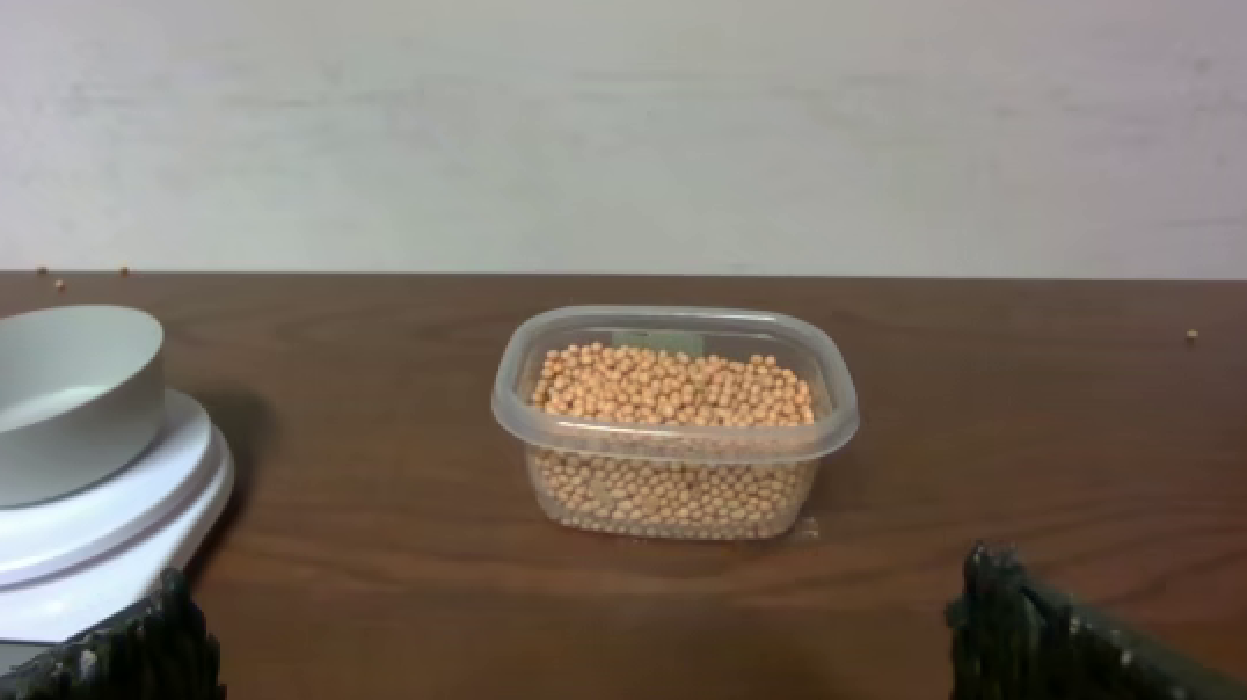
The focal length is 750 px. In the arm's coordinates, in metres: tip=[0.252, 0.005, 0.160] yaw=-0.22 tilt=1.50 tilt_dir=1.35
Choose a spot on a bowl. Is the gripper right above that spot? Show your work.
Bowl: pixel (10, 399)
Where the gripper would land: below the picture
Offset right in the picture ~ -0.287 m
Offset up in the picture ~ 0.261 m
Picture right, in the arm's axes = (cos(yaw), sin(yaw)) = (cos(-0.22), sin(-0.22)) = (0.976, -0.218)
Picture up, in the arm's axes = (-sin(yaw), cos(yaw)) = (0.218, 0.976)
Move = offset right * picture right + offset up * picture up = -0.287 * (0.976, -0.218) + 0.261 * (0.218, 0.976) = (-0.223, 0.317) m
Target = tip + move = (0.252, 0.005) + (-0.223, 0.317) = (0.029, 0.322) m
Length of the move = sqrt((-0.223)**2 + 0.317**2) = 0.388 m
Lined up (within 0.02 m)? 0.388 >= 0.02, so no
